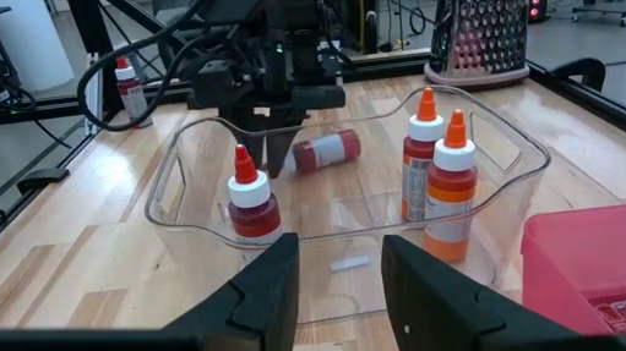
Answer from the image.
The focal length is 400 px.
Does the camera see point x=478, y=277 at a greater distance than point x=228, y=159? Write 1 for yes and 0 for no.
0
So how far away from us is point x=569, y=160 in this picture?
43.9 centimetres
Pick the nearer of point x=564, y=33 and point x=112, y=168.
point x=112, y=168
